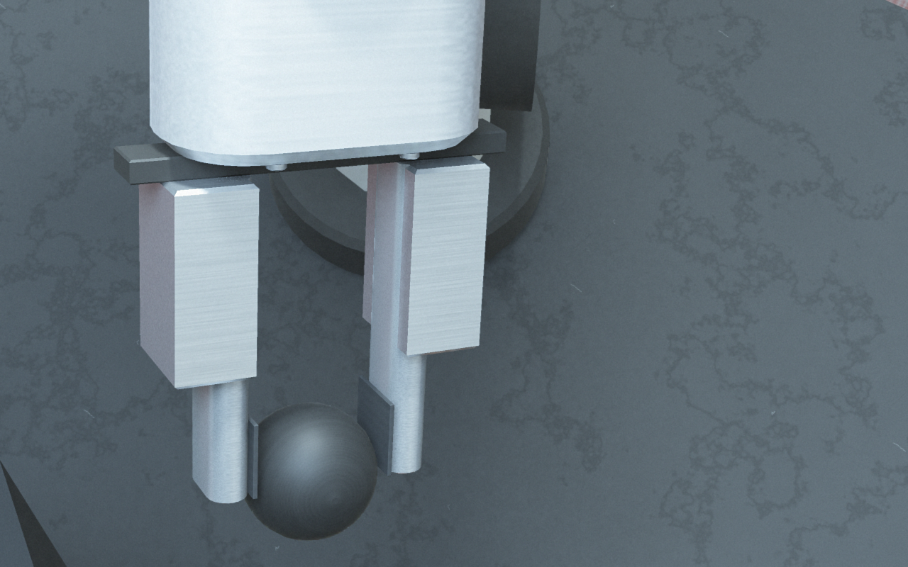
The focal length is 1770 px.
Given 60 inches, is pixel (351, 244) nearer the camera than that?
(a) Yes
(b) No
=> a
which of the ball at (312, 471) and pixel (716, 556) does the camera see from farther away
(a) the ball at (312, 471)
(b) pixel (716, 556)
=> b
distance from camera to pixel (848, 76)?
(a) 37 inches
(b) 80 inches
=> a
